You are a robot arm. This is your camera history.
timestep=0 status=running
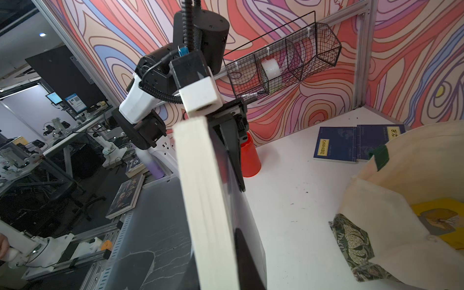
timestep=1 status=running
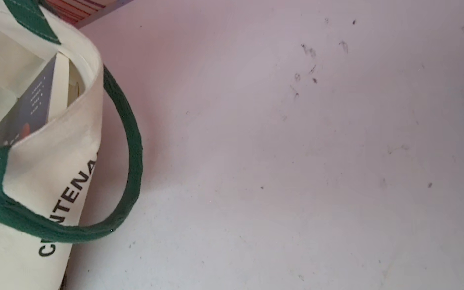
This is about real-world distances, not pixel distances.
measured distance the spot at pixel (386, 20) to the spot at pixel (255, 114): 12.3 cm.
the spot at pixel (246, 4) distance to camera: 39.2 cm.
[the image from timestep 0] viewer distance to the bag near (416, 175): 42.2 cm.
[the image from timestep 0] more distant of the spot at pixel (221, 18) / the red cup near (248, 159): The red cup near (248, 159).
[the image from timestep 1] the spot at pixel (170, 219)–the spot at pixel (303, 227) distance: 11.5 cm.
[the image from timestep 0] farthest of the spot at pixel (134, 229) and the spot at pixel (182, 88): The spot at pixel (134, 229).
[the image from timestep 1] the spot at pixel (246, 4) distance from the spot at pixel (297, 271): 26.2 cm.
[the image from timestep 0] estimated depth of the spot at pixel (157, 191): 82.4 cm.
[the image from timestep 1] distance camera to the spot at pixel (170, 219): 30.9 cm.
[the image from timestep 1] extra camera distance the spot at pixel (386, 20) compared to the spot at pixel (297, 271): 7.3 cm.
